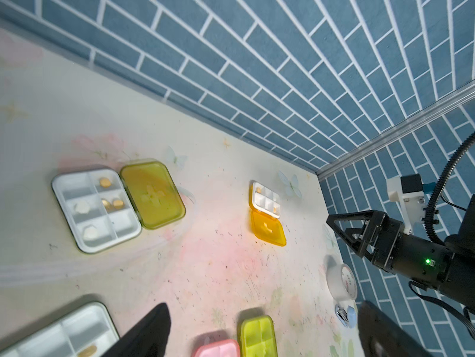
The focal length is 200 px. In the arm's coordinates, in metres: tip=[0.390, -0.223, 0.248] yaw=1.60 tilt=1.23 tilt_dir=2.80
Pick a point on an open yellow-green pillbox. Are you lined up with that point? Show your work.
Open yellow-green pillbox: pixel (118, 206)
Spot straight below the gripper: (120, 326)
Offset right in the image ≈ -0.049 m
Offset up in the image ≈ 0.130 m
Image right, in the arm's axes = (cos(yaw), sin(yaw)) = (cos(1.60), sin(1.60)) = (-0.029, 1.000)
Image up, in the arm's axes = (-sin(yaw), cos(yaw)) = (-1.000, -0.029)
Move = offset right × image right + offset up × image up = -0.049 × (-0.029, 1.000) + 0.130 × (-1.000, -0.029) = (-0.129, -0.053) m
New position = tip + move = (0.390, -0.223) + (-0.129, -0.053) = (0.261, -0.276) m
Distance to move = √((-0.129)² + (-0.053)²) = 0.139 m
Lined up (within 0.02 m)? 0.139 ≥ 0.02, so no
